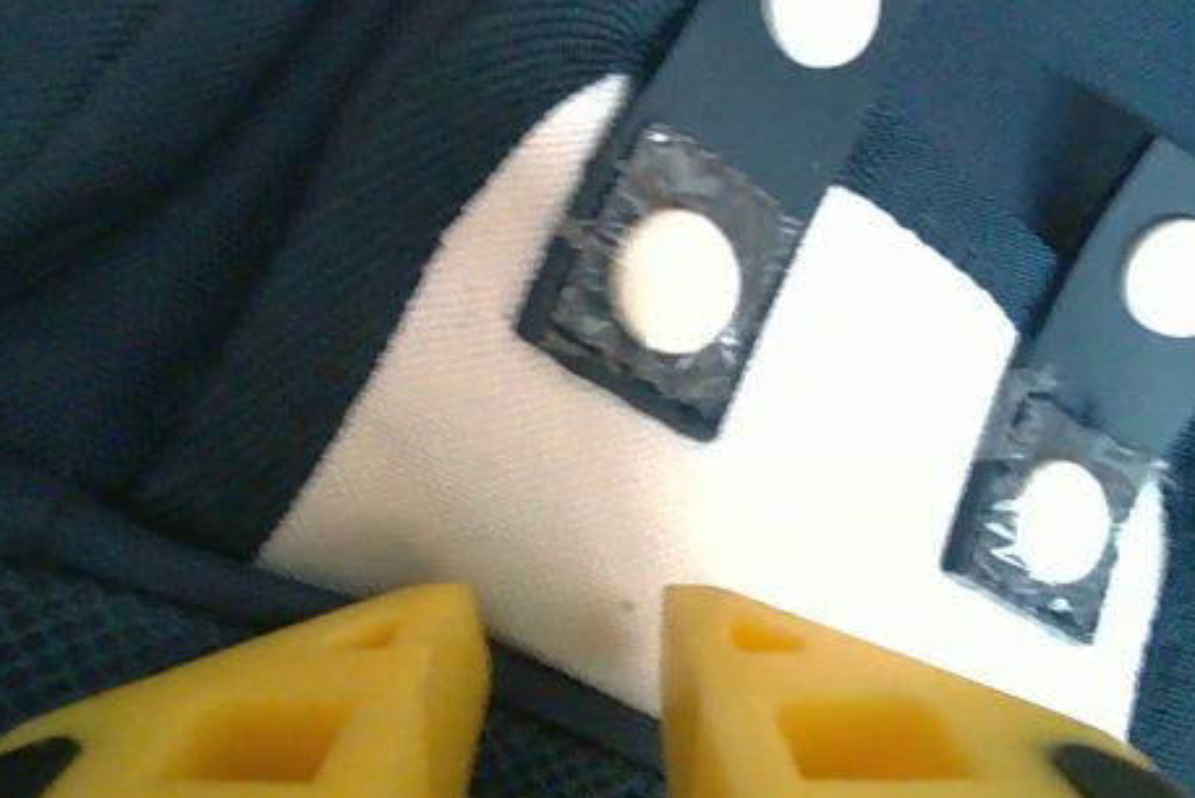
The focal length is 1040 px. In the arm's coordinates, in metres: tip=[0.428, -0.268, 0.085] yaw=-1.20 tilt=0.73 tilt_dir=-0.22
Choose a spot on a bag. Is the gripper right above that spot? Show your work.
Bag: pixel (61, 171)
Spot straight below the gripper: (561, 630)
Error right in the picture ≈ -0.044 m
Error up in the picture ≈ 0.040 m
Picture right, in the arm's axes = (cos(yaw), sin(yaw)) = (cos(-1.20), sin(-1.20)) = (0.362, -0.932)
Picture up, in the arm's axes = (-sin(yaw), cos(yaw)) = (0.932, 0.362)
Move = error right * picture right + error up * picture up = -0.044 * (0.362, -0.932) + 0.040 * (0.932, 0.362) = (0.021, 0.055) m
New position = tip + move = (0.428, -0.268) + (0.021, 0.055) = (0.449, -0.213) m
Distance to move = sqrt(0.021^2 + 0.055^2) = 0.059 m
Lined up (within 0.02 m)? 0.059 >= 0.02, so no
